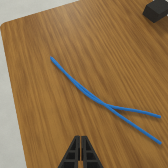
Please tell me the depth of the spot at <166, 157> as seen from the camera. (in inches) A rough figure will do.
8

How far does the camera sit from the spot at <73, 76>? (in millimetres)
247

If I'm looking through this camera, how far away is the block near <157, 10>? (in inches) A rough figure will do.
11

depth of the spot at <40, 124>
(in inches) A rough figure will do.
8

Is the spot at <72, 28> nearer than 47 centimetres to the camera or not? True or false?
True

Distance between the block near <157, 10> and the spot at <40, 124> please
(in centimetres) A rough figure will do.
32

